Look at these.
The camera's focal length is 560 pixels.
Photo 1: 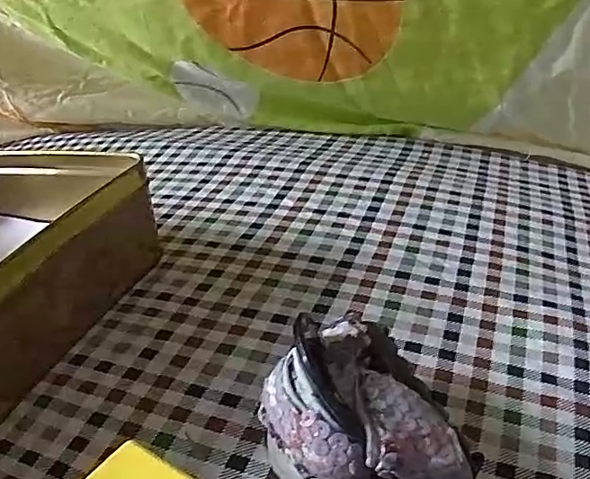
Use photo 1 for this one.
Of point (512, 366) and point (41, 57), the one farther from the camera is point (41, 57).
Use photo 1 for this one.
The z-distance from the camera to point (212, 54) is 38.6 centimetres.
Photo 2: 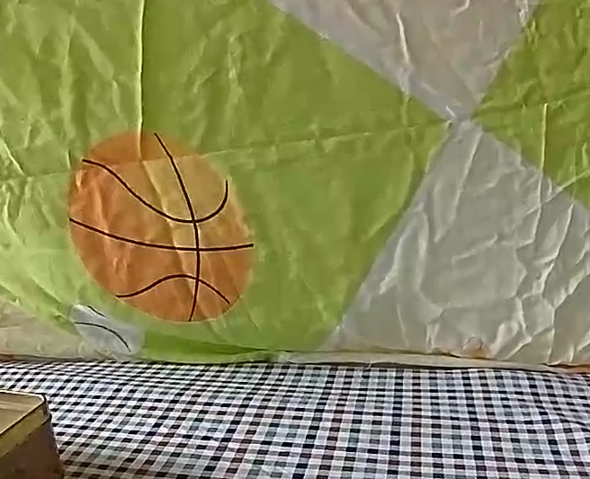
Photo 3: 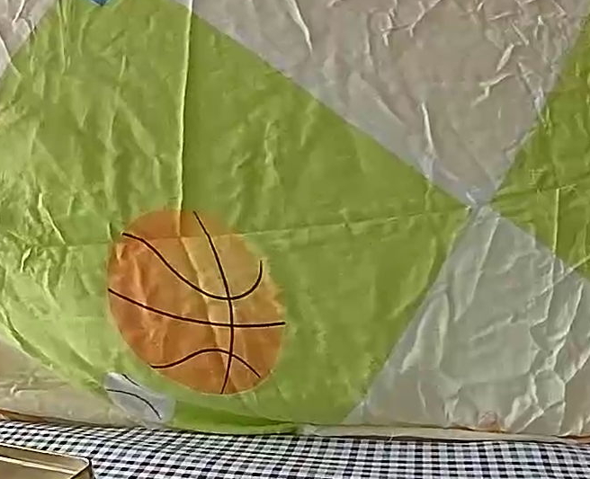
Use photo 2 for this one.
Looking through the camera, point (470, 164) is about 41.9 centimetres away.
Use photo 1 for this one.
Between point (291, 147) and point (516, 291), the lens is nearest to point (516, 291).
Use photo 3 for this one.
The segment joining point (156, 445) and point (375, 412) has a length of 19.8 centimetres.
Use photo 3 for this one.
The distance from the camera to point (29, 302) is 47.9 centimetres.
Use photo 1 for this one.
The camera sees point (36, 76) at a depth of 44.4 centimetres.
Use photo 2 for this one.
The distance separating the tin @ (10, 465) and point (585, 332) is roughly 44.5 centimetres.
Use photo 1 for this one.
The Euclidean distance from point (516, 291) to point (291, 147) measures 21.0 centimetres.
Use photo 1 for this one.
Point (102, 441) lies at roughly 16.9 centimetres from the camera.
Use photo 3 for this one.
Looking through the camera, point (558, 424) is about 43.7 centimetres away.
